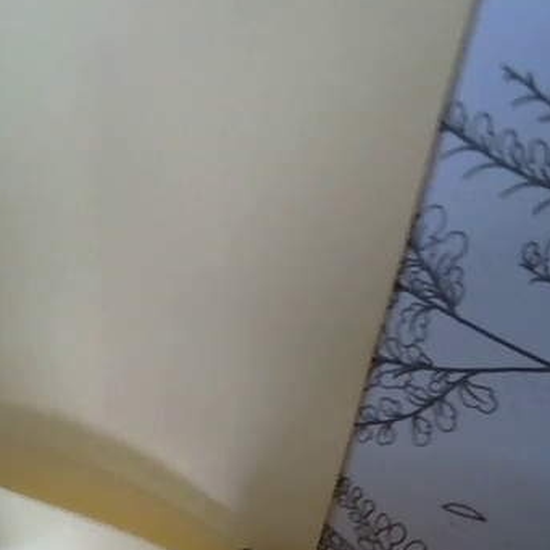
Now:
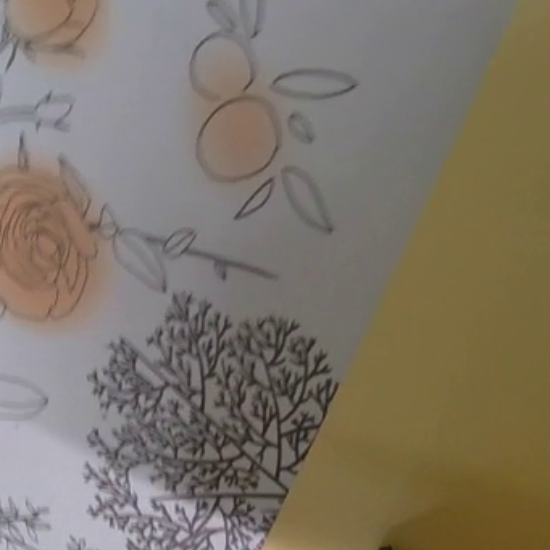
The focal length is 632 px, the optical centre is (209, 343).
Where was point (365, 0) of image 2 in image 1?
out of view
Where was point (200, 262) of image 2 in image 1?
out of view
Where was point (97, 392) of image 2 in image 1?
out of view
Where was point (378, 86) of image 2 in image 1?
out of view
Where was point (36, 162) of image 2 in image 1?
out of view
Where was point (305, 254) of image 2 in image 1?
out of view
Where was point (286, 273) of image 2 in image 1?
out of view
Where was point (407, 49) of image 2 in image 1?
out of view
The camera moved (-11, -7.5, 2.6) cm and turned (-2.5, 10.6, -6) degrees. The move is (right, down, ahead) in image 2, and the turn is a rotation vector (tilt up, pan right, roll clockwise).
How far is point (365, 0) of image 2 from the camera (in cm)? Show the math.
Same point in image 1: out of view, so can't triangulate
Depth ~ 7.7 cm
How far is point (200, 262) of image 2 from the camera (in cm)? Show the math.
Same point in image 1: out of view, so can't triangulate
Depth ~ 9.5 cm
